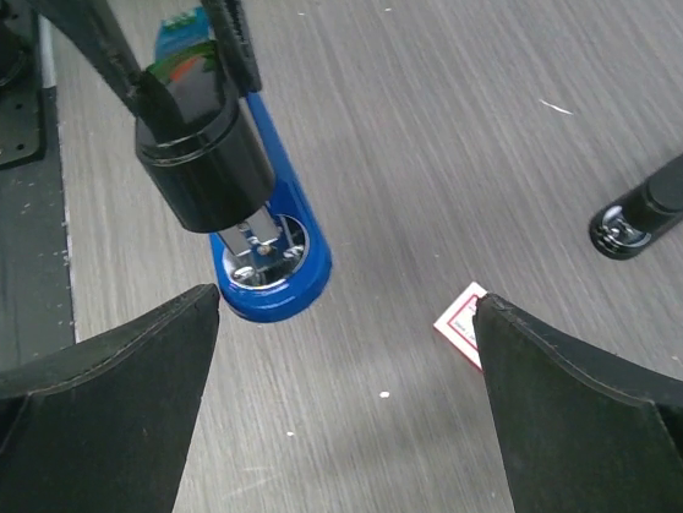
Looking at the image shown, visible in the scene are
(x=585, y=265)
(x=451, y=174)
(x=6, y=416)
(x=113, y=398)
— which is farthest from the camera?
(x=451, y=174)

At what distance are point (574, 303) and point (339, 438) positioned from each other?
16.9 cm

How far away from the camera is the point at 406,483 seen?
279mm

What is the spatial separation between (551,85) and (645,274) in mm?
154

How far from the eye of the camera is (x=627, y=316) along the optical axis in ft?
0.962

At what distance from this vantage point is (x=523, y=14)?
14.74 inches

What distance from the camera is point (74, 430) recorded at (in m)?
0.076

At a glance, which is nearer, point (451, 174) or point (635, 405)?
point (635, 405)

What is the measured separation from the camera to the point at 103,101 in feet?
1.287

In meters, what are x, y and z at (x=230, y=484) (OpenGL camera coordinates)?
(-0.066, -0.136, -0.289)

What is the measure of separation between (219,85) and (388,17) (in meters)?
0.319

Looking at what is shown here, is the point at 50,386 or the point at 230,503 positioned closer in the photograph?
the point at 50,386

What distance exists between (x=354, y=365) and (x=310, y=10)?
0.295 meters

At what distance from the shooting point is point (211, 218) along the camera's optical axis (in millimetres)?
115

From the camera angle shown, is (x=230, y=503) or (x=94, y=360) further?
(x=230, y=503)

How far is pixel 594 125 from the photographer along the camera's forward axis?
337mm

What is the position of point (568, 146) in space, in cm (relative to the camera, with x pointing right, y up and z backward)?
(16.2, 7.8, -33.4)

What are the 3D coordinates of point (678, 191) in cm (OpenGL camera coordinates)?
(18.4, 3.5, -25.4)

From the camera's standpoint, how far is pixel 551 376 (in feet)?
0.303

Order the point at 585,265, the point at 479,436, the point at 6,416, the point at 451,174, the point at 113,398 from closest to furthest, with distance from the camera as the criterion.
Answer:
the point at 6,416
the point at 113,398
the point at 479,436
the point at 585,265
the point at 451,174

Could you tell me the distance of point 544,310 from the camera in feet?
0.985

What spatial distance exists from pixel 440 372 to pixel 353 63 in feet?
0.806

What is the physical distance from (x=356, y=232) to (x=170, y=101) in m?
0.221
